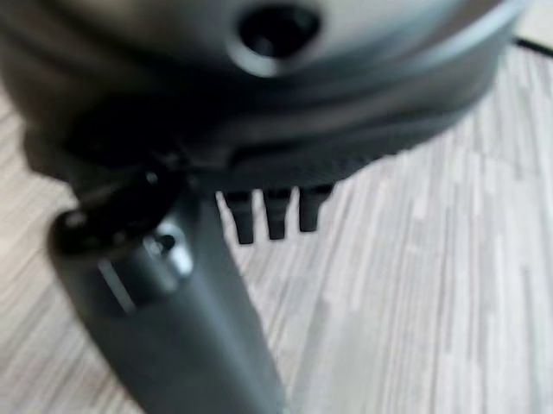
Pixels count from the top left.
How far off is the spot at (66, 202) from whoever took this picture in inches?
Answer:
I'd say 23.9 inches.
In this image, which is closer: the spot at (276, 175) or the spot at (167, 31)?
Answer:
The spot at (167, 31) is the nearer one.
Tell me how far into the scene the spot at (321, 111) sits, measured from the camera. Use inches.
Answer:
About 1.9 inches from the camera.
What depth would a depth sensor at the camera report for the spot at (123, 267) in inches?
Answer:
2.0 inches, roughly.
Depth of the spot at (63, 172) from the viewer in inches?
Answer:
That's 2.2 inches.
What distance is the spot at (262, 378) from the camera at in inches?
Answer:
Around 3.3 inches.
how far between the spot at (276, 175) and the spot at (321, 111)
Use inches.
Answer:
About 0.8 inches.
